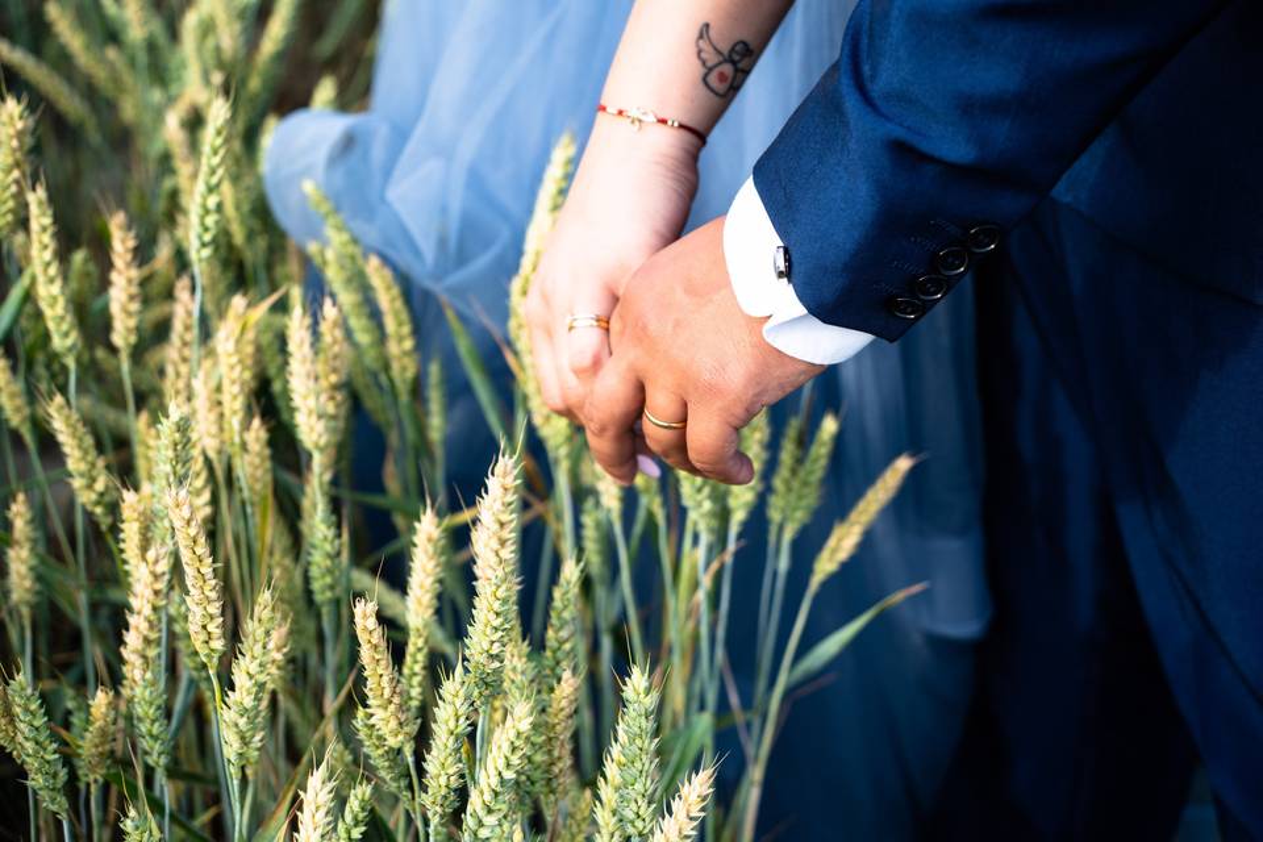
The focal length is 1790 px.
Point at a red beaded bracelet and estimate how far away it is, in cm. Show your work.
Location: (647, 117)
Opposite edges: (596, 105), (705, 136)
Span in the image = √((705 - 596)² + (136 - 105)²) = 113 px
True span ≈ 5.3 cm
Depth = focal length · true span / span in the image = 1790 · 5.3 / 113 = 84.0 cm
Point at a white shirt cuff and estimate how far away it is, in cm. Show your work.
Location: (776, 291)
Opposite edges: (728, 211), (826, 365)
Span in the image = √((826 - 728)² + (365 - 211)²) = 183 px
True span ≈ 7.5 cm
Depth = focal length · true span / span in the image = 1790 · 7.5 / 183 = 73.4 cm
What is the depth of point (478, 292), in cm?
106.0
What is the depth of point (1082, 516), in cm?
100.7
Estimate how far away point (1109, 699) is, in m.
1.091
